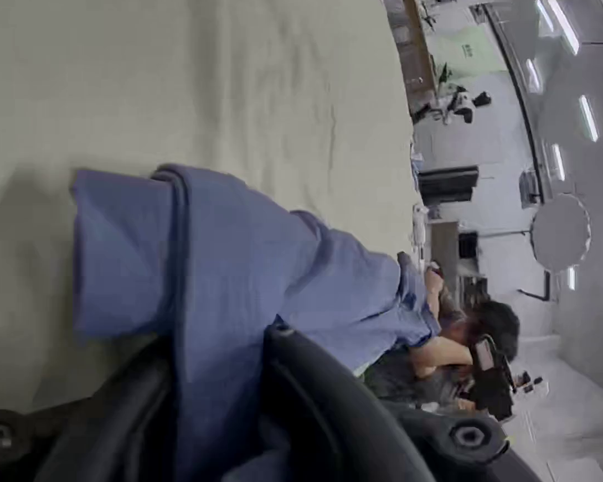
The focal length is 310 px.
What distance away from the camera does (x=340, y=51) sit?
38.2 centimetres

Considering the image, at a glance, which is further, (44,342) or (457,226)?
(457,226)

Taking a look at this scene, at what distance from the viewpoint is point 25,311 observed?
0.231 feet

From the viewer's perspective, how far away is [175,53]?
11.9 centimetres

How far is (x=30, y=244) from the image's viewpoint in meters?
0.07

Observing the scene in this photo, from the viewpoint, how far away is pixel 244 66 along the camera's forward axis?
0.17m

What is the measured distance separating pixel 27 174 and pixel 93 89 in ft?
0.13

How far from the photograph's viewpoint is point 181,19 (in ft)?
0.39

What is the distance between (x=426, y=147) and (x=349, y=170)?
502.7 cm

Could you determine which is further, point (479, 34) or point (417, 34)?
point (479, 34)

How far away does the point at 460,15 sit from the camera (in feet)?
17.57

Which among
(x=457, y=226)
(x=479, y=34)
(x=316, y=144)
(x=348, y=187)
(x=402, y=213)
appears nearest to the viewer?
(x=316, y=144)

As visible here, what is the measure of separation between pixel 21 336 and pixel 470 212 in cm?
626.8

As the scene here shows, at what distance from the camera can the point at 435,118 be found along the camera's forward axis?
423.7 centimetres

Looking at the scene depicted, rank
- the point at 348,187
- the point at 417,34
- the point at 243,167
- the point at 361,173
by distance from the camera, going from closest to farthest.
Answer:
the point at 243,167 < the point at 348,187 < the point at 361,173 < the point at 417,34

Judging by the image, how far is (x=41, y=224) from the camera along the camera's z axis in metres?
0.07

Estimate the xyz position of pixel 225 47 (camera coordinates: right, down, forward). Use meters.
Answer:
(-0.041, -0.111, 0.154)

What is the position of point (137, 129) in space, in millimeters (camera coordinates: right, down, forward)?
(-63, -42, 105)

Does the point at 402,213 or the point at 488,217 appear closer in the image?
the point at 402,213

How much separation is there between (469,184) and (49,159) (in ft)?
19.57

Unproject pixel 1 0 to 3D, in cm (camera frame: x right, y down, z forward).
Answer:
(-9.0, -7.1, 4.4)

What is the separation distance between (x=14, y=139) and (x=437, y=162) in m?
5.42

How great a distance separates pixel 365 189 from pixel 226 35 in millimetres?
318
